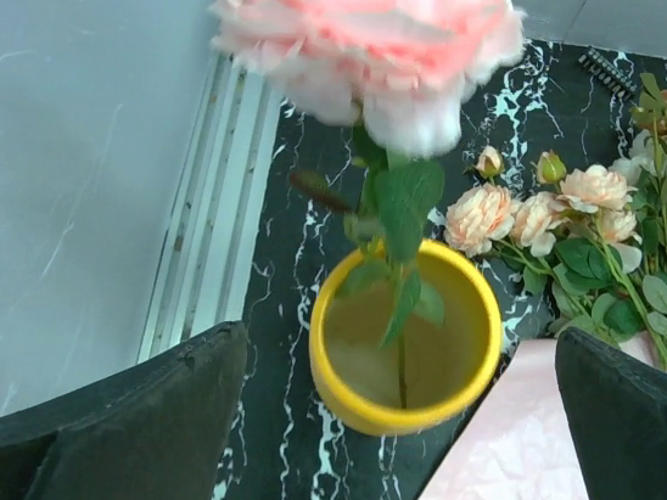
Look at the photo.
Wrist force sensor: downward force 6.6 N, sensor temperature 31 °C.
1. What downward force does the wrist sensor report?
6.6 N
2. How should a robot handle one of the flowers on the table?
It should grip the flower gently by its stem so that the petals and leaves are not crushed.
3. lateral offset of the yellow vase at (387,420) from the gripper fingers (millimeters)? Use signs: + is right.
-6
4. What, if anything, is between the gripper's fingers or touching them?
The gripper's fingers are spread apart and do not appear to be holding anything.
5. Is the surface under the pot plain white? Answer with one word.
No
